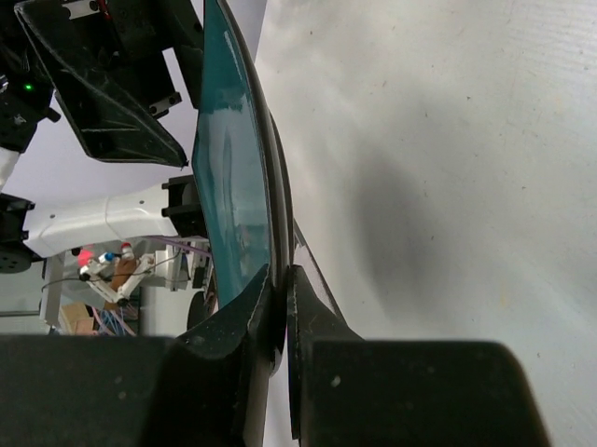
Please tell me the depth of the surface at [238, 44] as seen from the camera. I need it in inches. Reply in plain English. Roughly 5.5 inches from the viewpoint.
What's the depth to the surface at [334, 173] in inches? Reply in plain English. 15.3 inches, roughly.
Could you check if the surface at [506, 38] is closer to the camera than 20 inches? yes
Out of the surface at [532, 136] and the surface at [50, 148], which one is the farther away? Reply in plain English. That's the surface at [50, 148].
